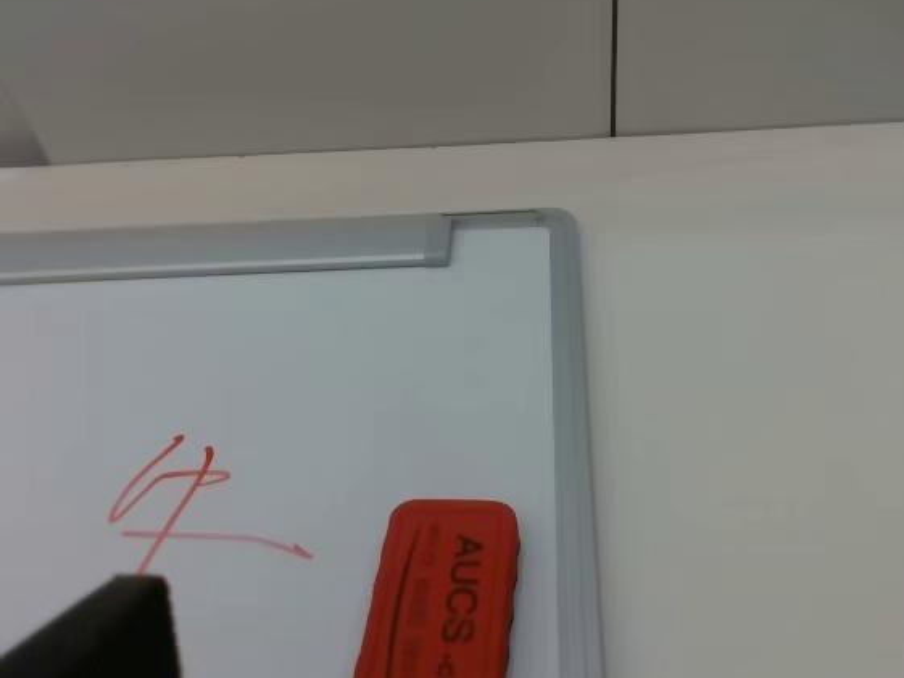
How much farther forward along the gripper's axis is the eraser near 437,622 than the fingertips? No need to be exact. Answer: 9 inches
Compute the distance along the gripper's forward axis from the finger tips to the board near 324,364. No need to be exact. Answer: 15 inches
Tell me the horizontal and vertical moves to align the end effector with the eraser near 437,622. No need to be exact. Answer: 1 inch to the left, 7 inches down
Where does the board near 324,364 sit laterally compared with the fingertips? No need to be exact. Answer: 4 inches to the left
